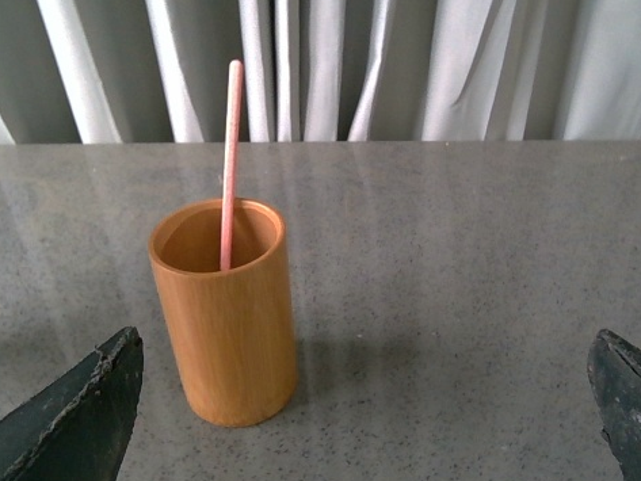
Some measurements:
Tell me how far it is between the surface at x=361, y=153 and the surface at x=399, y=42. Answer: 141 millimeters
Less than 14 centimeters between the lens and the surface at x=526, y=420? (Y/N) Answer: N
